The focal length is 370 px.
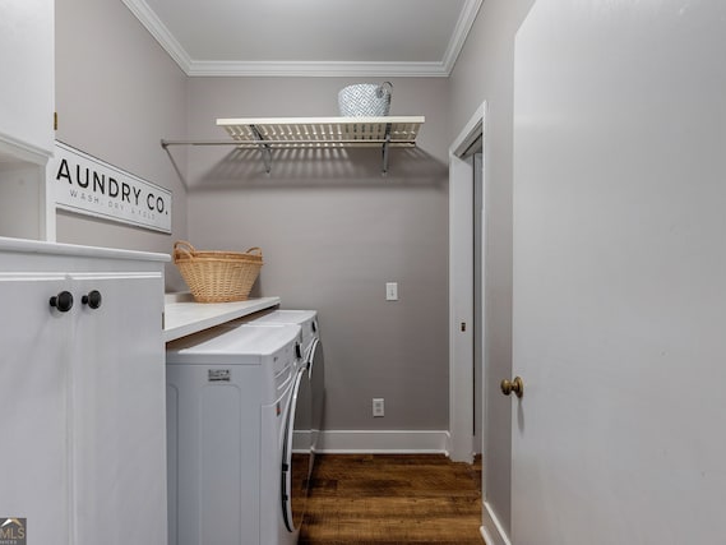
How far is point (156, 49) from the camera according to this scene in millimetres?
1990

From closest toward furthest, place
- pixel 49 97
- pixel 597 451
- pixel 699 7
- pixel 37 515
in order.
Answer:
1. pixel 699 7
2. pixel 37 515
3. pixel 597 451
4. pixel 49 97

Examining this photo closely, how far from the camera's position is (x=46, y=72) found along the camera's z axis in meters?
0.90

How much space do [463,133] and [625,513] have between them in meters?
1.81

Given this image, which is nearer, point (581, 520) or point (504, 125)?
point (581, 520)

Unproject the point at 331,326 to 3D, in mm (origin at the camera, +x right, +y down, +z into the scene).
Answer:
(-212, 352, 2421)

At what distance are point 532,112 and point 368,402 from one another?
200cm

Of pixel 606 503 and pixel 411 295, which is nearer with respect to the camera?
pixel 606 503

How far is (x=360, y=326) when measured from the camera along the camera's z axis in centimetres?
243

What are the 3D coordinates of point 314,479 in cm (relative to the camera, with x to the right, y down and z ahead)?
(-27, 116, 206)

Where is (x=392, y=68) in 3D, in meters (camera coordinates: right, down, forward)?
(0.18, -1.30, 2.36)

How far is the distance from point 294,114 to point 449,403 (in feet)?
6.95

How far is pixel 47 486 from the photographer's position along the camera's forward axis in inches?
22.5

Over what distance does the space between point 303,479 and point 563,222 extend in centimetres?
135

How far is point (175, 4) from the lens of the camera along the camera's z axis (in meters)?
1.81

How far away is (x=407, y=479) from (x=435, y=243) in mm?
1417

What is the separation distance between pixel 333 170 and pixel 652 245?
204 cm

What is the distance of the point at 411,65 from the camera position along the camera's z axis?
7.74 ft

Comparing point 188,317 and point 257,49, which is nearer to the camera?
point 188,317

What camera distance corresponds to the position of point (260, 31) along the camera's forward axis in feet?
6.59

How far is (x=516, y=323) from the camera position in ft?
3.54

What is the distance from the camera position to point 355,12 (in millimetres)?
1866

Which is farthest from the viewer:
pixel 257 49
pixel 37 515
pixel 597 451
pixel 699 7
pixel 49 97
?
pixel 257 49
